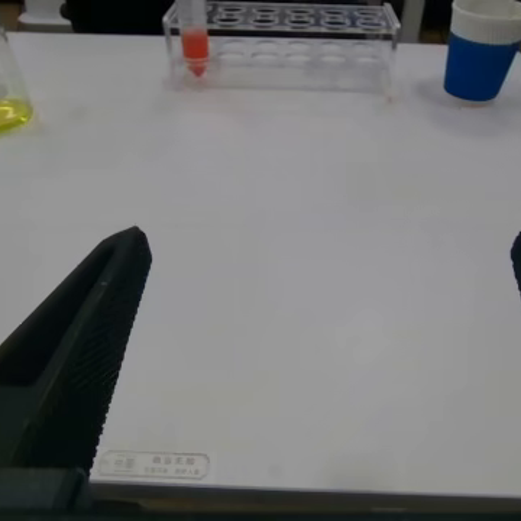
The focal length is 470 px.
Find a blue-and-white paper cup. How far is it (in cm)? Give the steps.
Pixel: (491, 22)
Edges: (449, 45), (515, 53)
Size in pixels = sqrt((515 - 449)^2 + (53 - 45)^2) = 66 px
True size: about 6.4 cm
Depth = focal length * true size / size in pixels = 470 * 6.4 / 66 = 45.6 cm
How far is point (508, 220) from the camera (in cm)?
36.2
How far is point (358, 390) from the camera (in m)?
0.25
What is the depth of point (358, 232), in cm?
34.8
